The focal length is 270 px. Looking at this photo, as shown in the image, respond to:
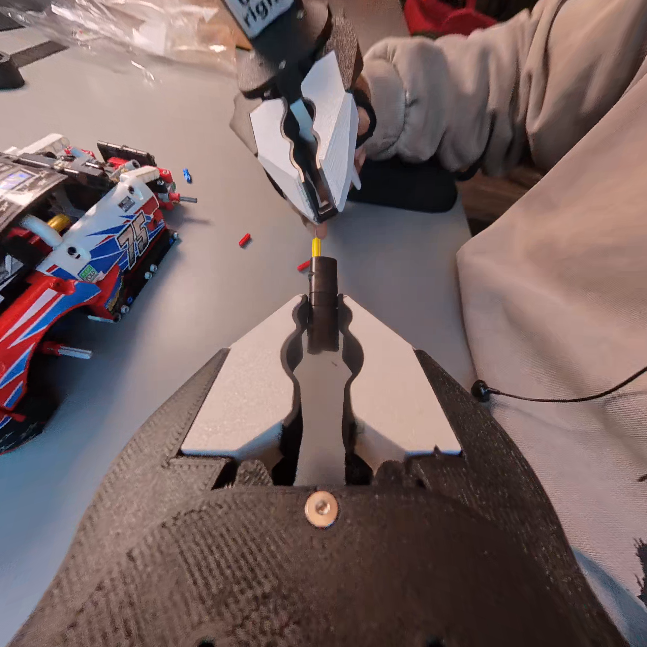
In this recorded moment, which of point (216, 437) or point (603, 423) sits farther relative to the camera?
point (603, 423)

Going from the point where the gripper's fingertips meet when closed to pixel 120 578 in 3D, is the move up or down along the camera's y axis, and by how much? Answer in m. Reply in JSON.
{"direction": "down", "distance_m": 0.054}

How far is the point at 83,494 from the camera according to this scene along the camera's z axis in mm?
133

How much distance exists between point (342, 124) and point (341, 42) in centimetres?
6.2

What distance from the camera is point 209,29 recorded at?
43.3cm

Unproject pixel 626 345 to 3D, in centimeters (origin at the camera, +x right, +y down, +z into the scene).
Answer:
(16.5, 1.2, 14.8)

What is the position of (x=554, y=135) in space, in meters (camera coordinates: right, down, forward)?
(0.229, -0.186, 0.269)

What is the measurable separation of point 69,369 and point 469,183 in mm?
1146

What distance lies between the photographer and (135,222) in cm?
19.2

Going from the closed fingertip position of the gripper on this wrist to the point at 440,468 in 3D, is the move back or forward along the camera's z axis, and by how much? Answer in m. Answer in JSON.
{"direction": "back", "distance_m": 0.092}

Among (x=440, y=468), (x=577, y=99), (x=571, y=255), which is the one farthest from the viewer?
(x=577, y=99)

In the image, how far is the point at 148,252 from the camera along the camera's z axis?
212mm

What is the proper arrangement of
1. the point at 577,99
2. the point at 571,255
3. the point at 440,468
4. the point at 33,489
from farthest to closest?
the point at 577,99 > the point at 571,255 > the point at 33,489 > the point at 440,468

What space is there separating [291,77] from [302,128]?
0.028m

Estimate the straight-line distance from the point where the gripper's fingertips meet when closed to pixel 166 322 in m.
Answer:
0.117

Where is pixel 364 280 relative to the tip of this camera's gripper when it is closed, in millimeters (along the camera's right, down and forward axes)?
(37, -24, 95)

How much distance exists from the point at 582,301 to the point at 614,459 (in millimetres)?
91

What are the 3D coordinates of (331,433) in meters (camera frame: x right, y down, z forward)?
(0.005, 0.069, 0.170)

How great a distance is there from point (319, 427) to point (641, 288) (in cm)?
19.6

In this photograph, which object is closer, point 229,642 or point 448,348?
point 229,642

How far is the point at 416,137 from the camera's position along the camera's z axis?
282 millimetres

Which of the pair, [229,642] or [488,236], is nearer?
[229,642]

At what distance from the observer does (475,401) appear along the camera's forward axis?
0.077 metres

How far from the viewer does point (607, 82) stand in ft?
0.738

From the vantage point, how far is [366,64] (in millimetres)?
251

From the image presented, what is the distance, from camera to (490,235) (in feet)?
0.837

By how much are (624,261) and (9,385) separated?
32.3cm
